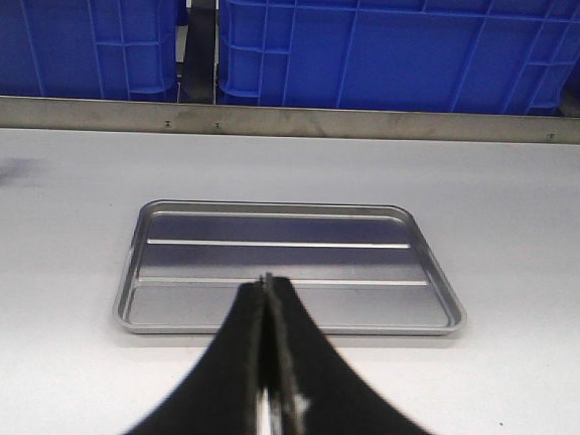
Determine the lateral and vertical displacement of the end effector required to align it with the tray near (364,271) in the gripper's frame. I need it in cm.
It's 7.8 centimeters right and 12.9 centimeters down.
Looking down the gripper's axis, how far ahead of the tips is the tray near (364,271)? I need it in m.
0.239 meters more.
